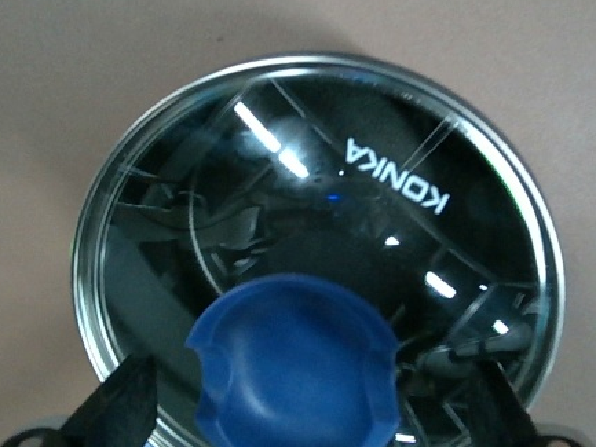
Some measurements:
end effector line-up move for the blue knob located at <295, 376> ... left by 0.004 m, then up by 0.012 m
